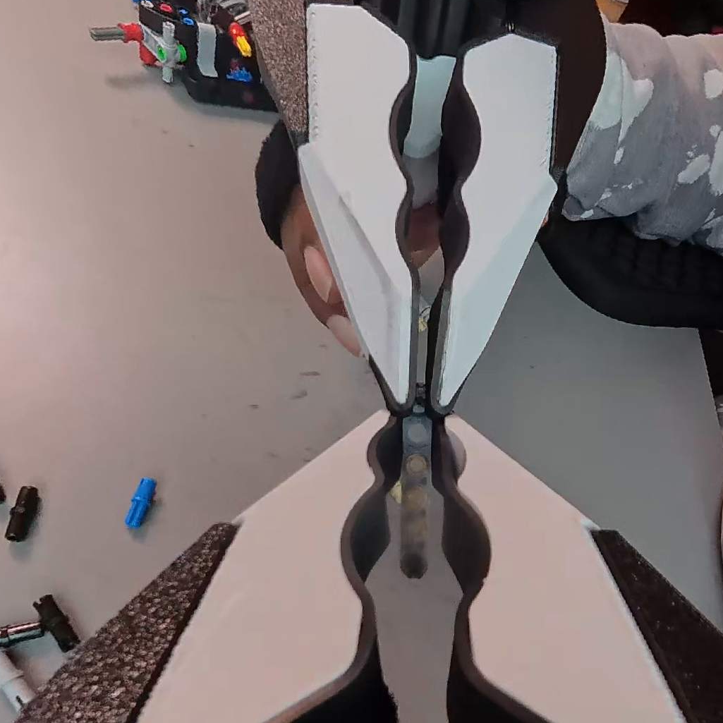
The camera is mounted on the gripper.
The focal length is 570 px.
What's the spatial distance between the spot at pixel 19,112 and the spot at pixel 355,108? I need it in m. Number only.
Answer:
0.196
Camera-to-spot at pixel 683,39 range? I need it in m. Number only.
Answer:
0.315
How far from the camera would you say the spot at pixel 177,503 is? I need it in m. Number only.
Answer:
0.187
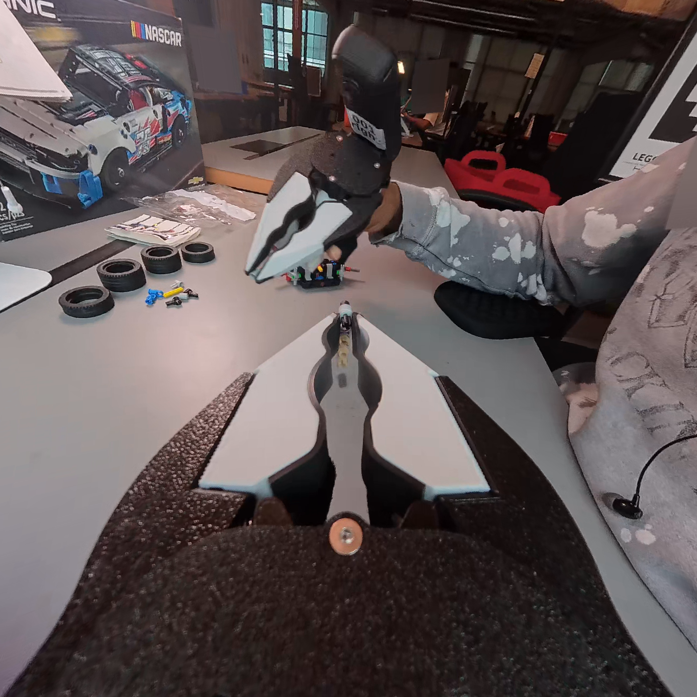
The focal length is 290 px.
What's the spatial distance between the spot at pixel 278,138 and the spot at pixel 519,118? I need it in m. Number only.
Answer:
4.108
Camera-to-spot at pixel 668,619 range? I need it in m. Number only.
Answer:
0.178
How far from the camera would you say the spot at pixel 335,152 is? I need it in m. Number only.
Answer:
0.266
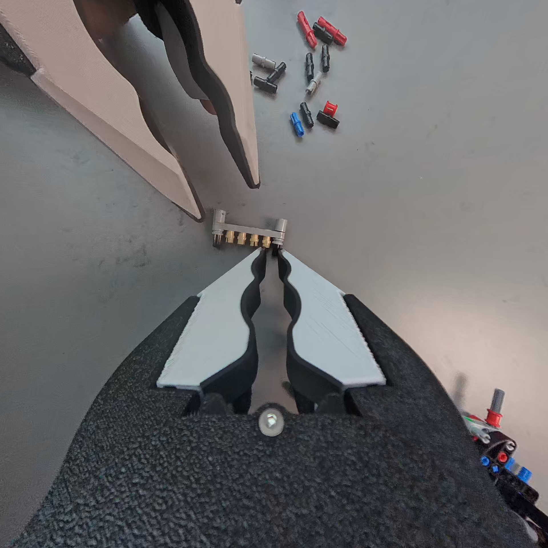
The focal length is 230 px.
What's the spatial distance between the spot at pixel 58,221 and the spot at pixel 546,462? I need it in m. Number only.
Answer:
0.370
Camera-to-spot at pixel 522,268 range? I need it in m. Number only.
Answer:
0.166
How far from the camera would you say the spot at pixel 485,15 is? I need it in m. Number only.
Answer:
0.171
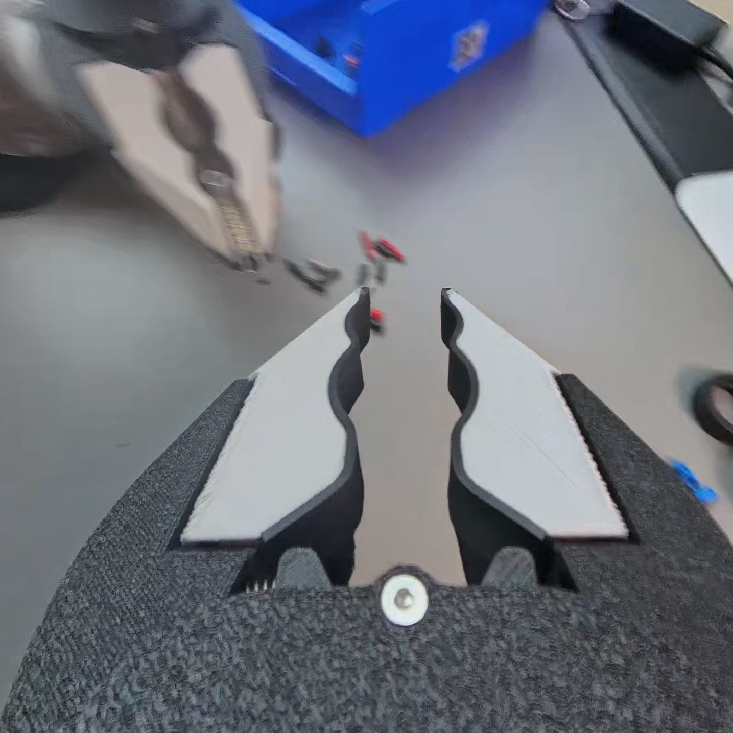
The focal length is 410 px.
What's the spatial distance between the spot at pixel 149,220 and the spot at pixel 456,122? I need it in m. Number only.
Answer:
0.266
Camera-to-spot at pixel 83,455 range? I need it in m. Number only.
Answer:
0.250
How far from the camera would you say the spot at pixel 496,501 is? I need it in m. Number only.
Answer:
0.068
